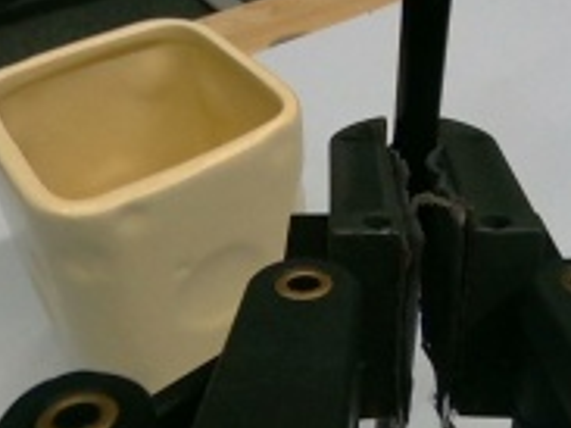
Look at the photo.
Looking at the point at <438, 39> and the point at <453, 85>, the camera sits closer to the point at <438, 39>.
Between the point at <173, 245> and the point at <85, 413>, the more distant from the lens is the point at <173, 245>.
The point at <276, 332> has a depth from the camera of 3 inches.
